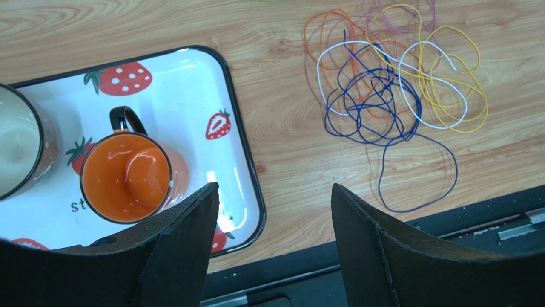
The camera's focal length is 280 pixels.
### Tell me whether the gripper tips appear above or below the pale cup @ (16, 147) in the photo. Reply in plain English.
In the photo, the gripper tips are below the pale cup @ (16, 147).

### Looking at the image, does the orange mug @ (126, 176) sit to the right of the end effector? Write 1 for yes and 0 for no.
0

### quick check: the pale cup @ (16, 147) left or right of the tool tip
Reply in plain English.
With the gripper as reference, the pale cup @ (16, 147) sits to the left.

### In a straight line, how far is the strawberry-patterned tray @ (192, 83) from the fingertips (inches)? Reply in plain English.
The strawberry-patterned tray @ (192, 83) sits 10.4 inches from the gripper's fingertips.

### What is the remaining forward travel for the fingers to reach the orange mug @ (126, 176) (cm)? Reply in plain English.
To be level with the orange mug @ (126, 176), the gripper must still advance 11.4 centimeters.

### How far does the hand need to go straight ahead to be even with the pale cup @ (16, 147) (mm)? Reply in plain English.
Only counting the approach direction, the pale cup @ (16, 147) is forward of the fingertip plane by 135 millimeters.

